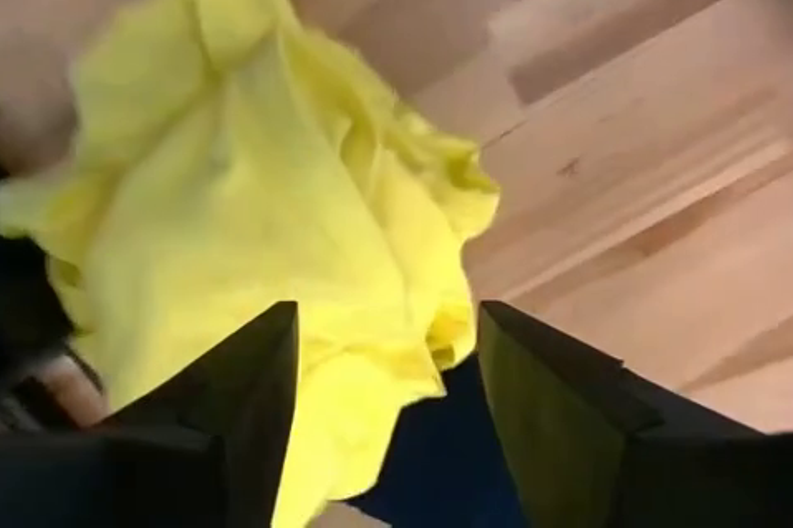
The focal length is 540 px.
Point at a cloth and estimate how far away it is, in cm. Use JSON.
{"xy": [259, 187], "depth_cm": 16.5}
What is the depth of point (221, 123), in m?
0.166
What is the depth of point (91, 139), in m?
0.191
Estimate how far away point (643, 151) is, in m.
0.264
